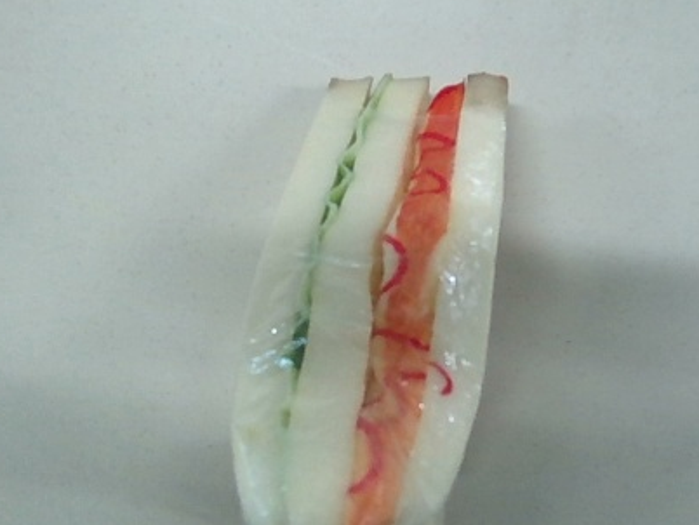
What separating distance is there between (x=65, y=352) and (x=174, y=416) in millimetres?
41

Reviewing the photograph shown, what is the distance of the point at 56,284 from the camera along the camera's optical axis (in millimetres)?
223

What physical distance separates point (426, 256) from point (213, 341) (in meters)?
0.097

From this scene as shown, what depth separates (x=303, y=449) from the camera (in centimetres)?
13.0

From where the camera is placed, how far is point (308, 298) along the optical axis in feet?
0.487

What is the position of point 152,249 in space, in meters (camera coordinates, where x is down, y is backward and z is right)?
(-0.004, -0.217, -0.062)

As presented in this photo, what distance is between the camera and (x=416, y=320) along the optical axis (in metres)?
0.143

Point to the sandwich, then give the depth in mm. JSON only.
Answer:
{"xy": [369, 348], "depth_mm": 140}

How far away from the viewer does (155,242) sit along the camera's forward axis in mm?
216

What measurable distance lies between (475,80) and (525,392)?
3.88 inches

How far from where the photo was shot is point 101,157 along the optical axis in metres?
0.213

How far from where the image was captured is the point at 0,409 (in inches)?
9.21

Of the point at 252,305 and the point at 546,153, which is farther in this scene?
the point at 546,153

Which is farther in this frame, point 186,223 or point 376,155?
point 186,223

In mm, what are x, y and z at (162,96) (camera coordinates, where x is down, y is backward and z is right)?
(-49, -207, -55)

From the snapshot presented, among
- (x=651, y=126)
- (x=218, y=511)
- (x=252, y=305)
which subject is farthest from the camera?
(x=218, y=511)

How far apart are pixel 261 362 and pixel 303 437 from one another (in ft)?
0.066

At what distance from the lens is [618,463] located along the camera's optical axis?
0.215 meters
